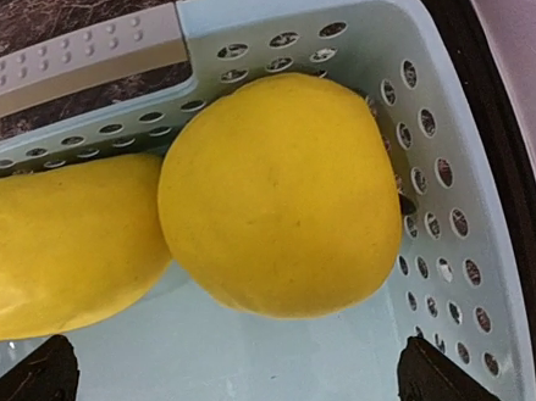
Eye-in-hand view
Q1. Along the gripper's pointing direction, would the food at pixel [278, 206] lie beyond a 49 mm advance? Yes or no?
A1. no

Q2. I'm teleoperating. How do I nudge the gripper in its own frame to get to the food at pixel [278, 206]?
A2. right by 9 mm / up by 34 mm / forward by 20 mm

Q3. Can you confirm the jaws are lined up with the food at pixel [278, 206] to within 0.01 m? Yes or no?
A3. no

